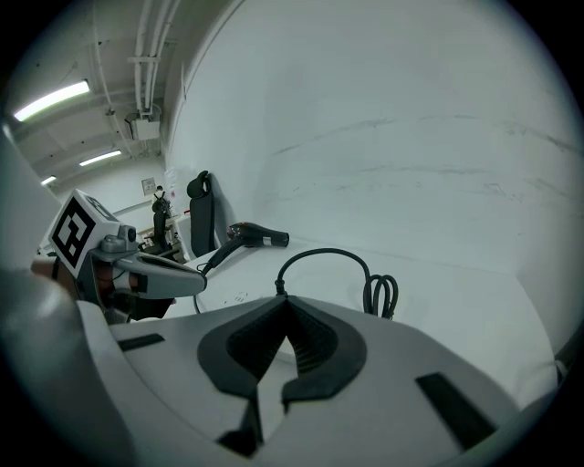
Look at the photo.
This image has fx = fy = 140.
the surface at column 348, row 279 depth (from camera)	26.1cm
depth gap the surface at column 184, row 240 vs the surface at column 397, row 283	87.8cm
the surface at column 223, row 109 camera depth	55.5cm
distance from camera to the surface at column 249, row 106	43.5cm
